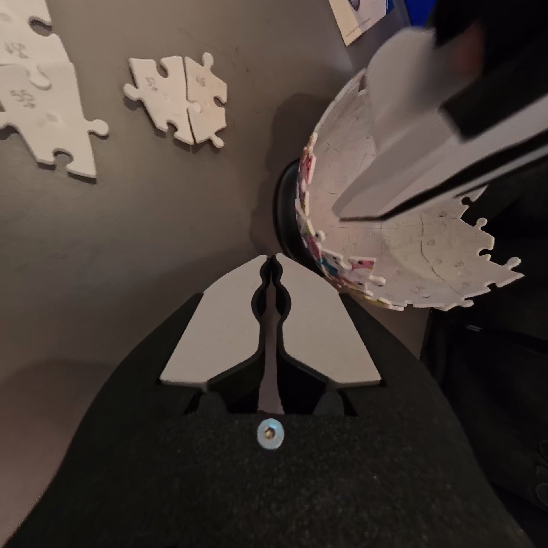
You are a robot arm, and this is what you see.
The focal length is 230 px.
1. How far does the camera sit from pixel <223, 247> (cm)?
The depth is 13.0 cm.
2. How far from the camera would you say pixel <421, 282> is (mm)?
Estimated at 149 mm.
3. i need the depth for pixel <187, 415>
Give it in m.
Pixel <187, 415> sits about 0.053 m away.
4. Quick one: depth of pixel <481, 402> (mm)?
Looks like 301 mm.
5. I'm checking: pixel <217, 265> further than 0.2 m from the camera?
nope
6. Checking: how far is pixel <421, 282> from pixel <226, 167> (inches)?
Around 5.6 in.
